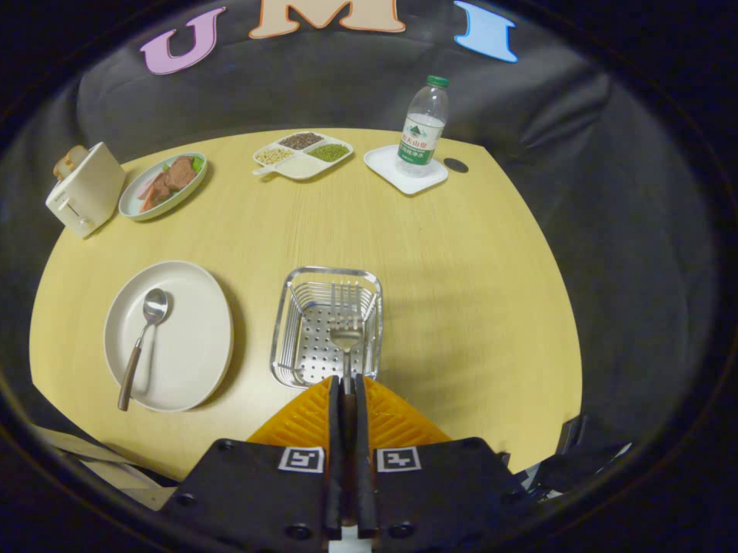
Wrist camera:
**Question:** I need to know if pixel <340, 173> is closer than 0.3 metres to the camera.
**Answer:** No

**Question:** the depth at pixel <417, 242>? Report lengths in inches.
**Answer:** 13.9 inches

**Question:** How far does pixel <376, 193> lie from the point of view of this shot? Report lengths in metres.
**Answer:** 0.390 metres

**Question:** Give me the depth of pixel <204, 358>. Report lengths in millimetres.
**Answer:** 232 millimetres

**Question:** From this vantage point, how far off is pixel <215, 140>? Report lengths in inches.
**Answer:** 18.4 inches

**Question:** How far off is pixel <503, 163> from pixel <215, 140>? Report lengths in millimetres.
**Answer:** 770 millimetres

